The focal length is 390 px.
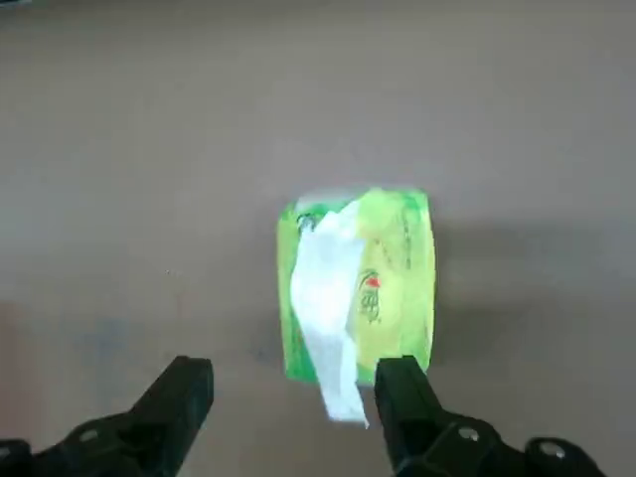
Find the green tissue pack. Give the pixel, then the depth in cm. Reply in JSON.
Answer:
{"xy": [373, 287], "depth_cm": 25.1}

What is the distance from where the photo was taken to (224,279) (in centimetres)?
33.3

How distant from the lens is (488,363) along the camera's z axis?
30.0 centimetres

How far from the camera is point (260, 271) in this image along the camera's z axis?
12.86 inches

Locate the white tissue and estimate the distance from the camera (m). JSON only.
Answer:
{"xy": [326, 287], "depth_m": 0.234}

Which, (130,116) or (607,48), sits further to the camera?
(130,116)

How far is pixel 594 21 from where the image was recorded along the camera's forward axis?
273mm

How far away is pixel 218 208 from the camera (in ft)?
1.081

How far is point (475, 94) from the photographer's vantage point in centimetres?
28.9

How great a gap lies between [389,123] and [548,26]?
0.432ft

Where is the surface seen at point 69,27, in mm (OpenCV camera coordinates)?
(-226, -193, 342)

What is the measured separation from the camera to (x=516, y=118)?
285 millimetres

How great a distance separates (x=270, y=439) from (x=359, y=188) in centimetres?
23.1

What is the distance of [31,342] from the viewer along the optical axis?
371 millimetres

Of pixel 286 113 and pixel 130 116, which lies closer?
pixel 286 113

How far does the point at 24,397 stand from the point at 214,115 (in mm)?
334

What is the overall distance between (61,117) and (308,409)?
345 millimetres

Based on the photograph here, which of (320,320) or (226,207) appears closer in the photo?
(320,320)

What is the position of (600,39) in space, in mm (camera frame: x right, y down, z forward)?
(200, -145, 273)
